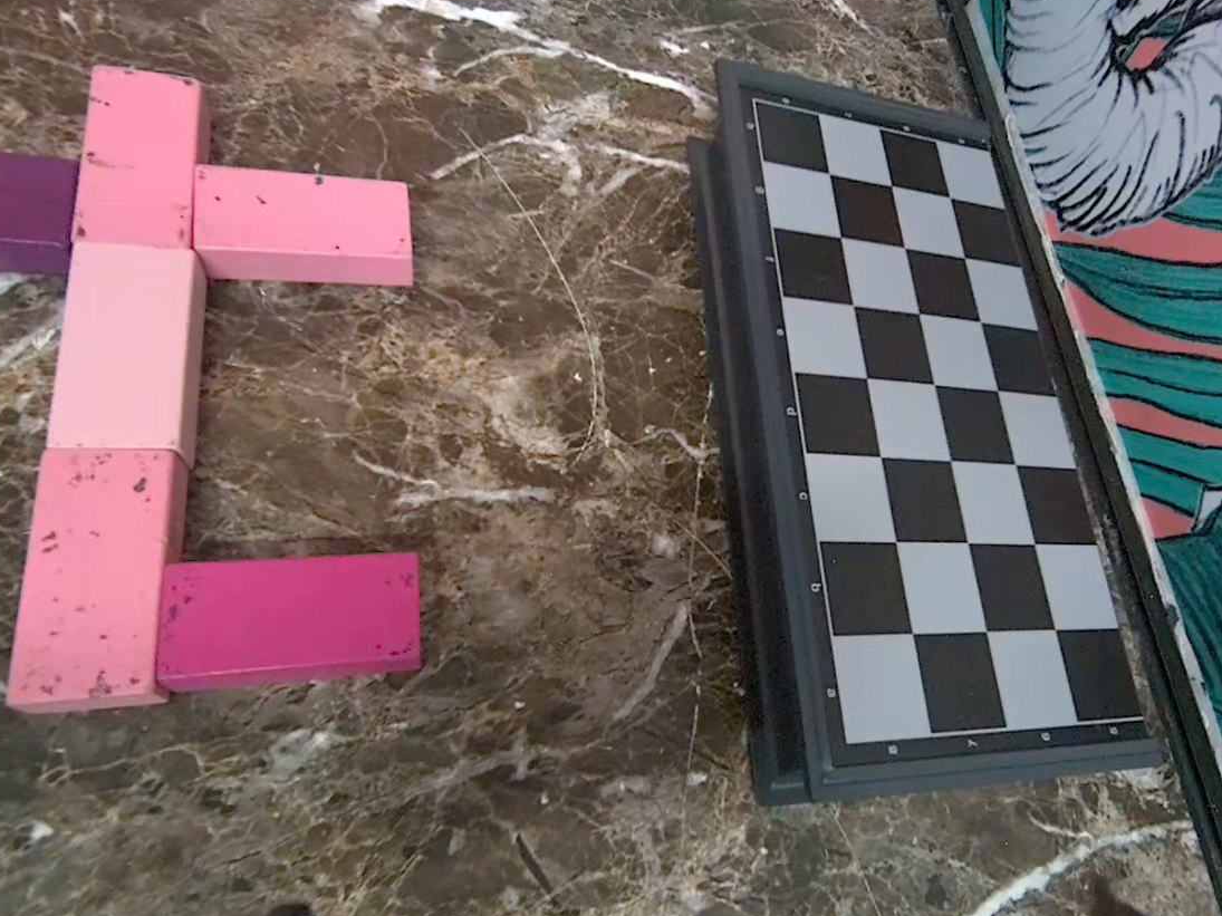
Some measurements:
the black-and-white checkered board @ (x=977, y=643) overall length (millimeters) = 221
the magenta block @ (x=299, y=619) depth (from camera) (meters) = 0.197
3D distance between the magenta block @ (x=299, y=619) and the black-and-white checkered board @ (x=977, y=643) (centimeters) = 19.7
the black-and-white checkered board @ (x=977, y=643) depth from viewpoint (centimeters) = 23.6
